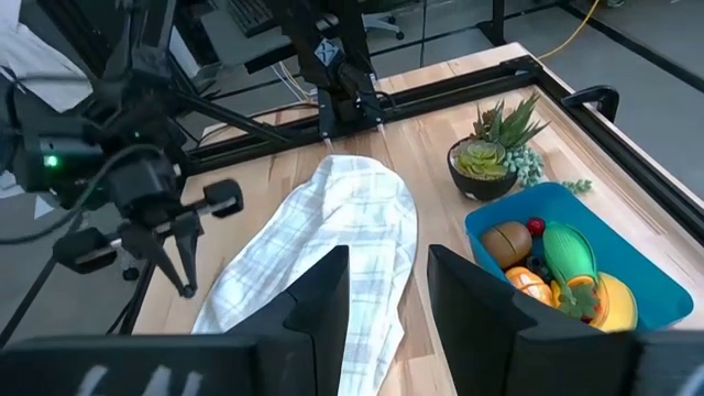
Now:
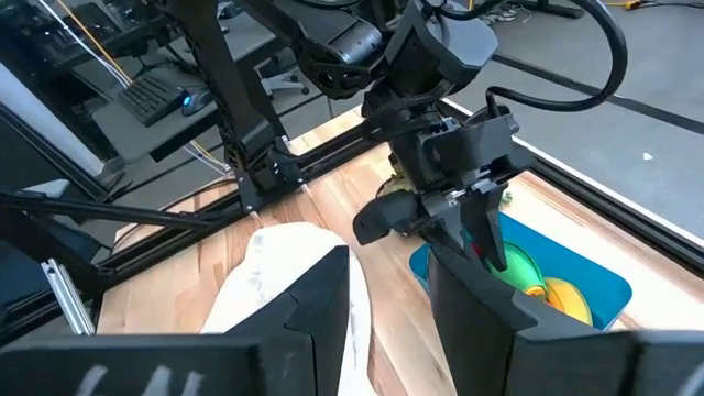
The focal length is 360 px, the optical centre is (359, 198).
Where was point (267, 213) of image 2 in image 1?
[340, 143]
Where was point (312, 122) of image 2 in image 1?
[402, 67]
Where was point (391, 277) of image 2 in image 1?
[442, 230]
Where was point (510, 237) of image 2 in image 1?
[575, 223]
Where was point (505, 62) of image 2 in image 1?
[632, 46]
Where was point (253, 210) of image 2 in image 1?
[328, 137]
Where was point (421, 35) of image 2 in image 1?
out of view
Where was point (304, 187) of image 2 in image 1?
[380, 127]
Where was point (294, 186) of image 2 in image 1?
[371, 124]
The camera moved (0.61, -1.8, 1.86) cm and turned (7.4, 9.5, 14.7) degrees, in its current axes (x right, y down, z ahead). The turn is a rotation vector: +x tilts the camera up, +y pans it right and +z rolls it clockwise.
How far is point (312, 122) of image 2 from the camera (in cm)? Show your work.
In image 1: (402, 67)
Lens distortion: small
With the camera's turn undone = (402, 67) rotated by (-7.4, -9.5, -14.7) degrees = (315, 118)
Disparity in y = 118 - 122 = -4 px, too small to triangulate
Estimated depth ≈ 271.6 cm
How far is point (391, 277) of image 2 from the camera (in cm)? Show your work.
In image 1: (442, 230)
Lens distortion: small
With the camera's turn undone = (442, 230) rotated by (-7.4, -9.5, -14.7) degrees = (394, 261)
Disparity in y = 261 - 277 = -16 px
Pixels from centre = 261 - 198 = 63 px
Depth = (focal length * move down - pixels from centre * move ahead) / disparity = (360 * (-1.8) - 63 * 1.86) / (-16) = (-648 - 117.18) / (-16) = -765.18 / (-16) = 47.8 cm
